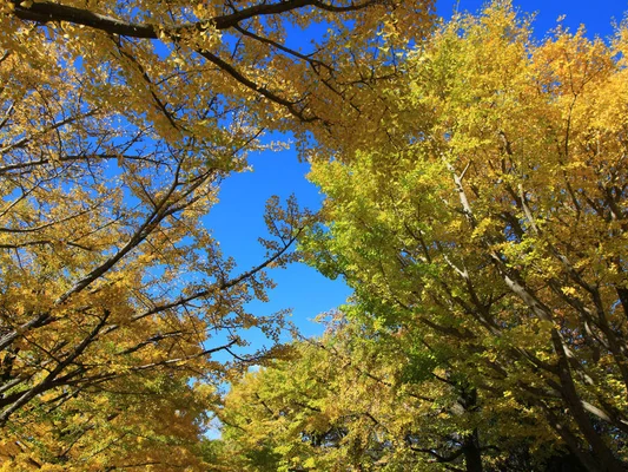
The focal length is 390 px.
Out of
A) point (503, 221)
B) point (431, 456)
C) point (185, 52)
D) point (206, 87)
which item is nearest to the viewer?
point (185, 52)

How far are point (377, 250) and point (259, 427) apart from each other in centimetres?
1042

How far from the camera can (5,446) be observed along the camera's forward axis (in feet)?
23.2

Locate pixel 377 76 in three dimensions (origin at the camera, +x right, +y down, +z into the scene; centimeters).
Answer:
(57, -143, 347)

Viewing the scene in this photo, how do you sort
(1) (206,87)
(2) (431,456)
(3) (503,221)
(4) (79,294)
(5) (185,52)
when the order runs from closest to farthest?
(5) (185,52)
(1) (206,87)
(4) (79,294)
(3) (503,221)
(2) (431,456)

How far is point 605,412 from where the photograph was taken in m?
6.23

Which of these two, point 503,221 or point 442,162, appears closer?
point 442,162

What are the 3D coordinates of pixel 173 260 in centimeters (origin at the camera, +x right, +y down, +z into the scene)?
(-214, 37, 590)

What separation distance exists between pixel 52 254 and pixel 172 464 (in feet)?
21.2

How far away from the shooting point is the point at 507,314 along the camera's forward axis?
10814 mm

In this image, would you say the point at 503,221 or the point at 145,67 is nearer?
the point at 145,67

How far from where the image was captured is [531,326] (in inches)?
276

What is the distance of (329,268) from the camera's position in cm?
801

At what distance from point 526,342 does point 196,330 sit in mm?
4993

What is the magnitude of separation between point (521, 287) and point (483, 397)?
3248 millimetres

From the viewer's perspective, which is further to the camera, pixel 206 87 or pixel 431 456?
pixel 431 456

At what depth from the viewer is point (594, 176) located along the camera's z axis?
7.64 m

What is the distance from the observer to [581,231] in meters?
6.74

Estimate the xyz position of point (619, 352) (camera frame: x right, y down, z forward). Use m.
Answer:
(4.83, 1.84, 6.17)

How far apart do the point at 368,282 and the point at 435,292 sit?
1353 millimetres

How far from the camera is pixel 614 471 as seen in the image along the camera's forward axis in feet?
18.6

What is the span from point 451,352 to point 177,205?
5.37 m

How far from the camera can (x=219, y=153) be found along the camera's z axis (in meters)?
2.93
